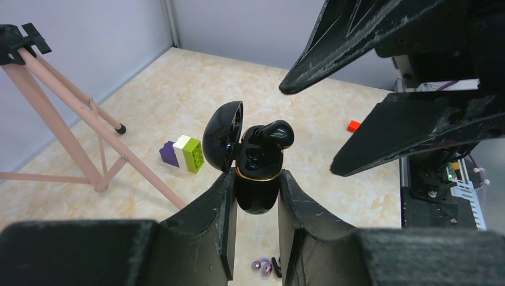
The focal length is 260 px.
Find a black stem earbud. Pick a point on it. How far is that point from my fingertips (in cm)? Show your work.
Where the fingertips would meet: at (256, 176), depth ≈ 14.9 cm
Black stem earbud: at (274, 134), depth ≈ 12.7 cm
Ahead = object depth − fingertip depth = 12.7 − 14.9 = -2.2 cm
Right of the fingertips ≈ 0.9 cm
Down from the fingertips ≈ -2.4 cm
Straight-line distance = √(ahead² + right² + down²) = √((-2.2)² + 0.9² + (-2.4)²) = 3.4 cm
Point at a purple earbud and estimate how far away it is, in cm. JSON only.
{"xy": [256, 264], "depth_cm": 38.1}
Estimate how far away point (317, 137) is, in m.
0.575
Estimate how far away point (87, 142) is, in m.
0.551
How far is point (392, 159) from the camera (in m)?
0.140
